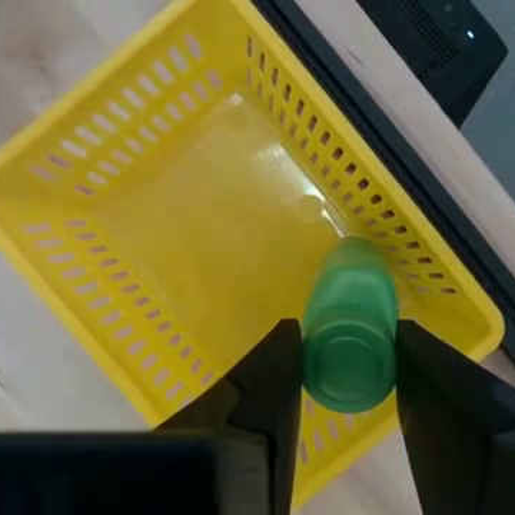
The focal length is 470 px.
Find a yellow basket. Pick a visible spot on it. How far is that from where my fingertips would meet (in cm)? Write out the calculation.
Where the fingertips would meet: pixel (348, 338), depth ≈ 10.9 cm
Yellow basket: pixel (103, 245), depth ≈ 19.7 cm
Ahead = object depth - fingertip depth = 19.7 - 10.9 = 8.8 cm
Right of the fingertips ≈ -9.5 cm
Down from the fingertips ≈ -2.5 cm
Straight-line distance = √(ahead² + right² + down²) = √(8.8² + (-9.5)² + (-2.5)²) = 13.2 cm
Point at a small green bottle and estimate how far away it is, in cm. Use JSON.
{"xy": [349, 328], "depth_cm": 9.4}
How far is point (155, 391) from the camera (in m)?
0.159
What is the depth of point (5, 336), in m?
0.208
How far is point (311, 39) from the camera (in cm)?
18.9
